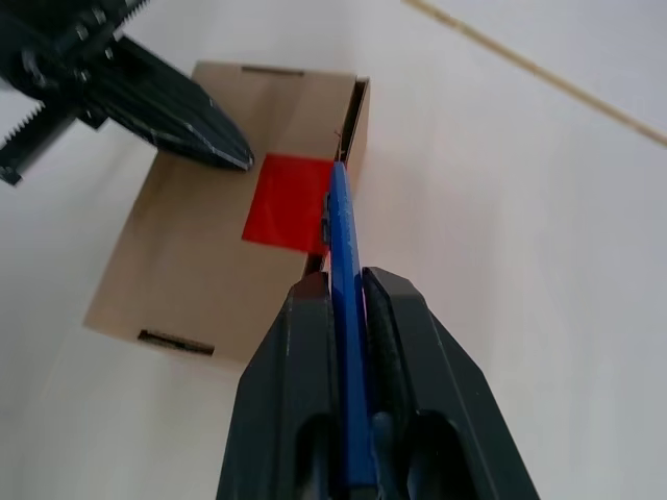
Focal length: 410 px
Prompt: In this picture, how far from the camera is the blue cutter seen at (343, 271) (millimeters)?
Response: 86

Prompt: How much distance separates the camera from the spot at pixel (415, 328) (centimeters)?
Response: 6.8

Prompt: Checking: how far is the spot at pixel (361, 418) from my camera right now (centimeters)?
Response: 6.4

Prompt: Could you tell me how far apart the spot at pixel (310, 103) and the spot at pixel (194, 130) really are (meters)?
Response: 0.054

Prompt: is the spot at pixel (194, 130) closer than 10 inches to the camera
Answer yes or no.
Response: yes

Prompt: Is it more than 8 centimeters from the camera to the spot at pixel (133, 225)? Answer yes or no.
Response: yes

